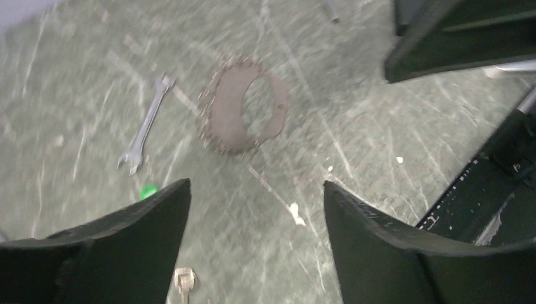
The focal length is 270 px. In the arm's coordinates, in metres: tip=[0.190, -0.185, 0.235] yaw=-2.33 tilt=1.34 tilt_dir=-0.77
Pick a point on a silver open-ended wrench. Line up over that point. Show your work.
Silver open-ended wrench: at (133, 156)
Where the gripper would land: (256, 242)
Error right in the picture: about -0.180 m
Error up in the picture: about 0.114 m
Picture right, in the arm's axes = (cos(yaw), sin(yaw)) = (cos(-2.33), sin(-2.33)) = (-0.688, -0.725)
Picture up, in the arm's axes = (-sin(yaw), cos(yaw)) = (0.725, -0.688)
Move = error right * picture right + error up * picture up = -0.180 * (-0.688, -0.725) + 0.114 * (0.725, -0.688) = (0.206, 0.052) m
Target = tip + move = (0.190, -0.185) + (0.206, 0.052) = (0.396, -0.133) m
Length of the move = sqrt(0.206^2 + 0.052^2) = 0.212 m
Lined up before the move (within 0.02 m)? 0.212 >= 0.02, so no
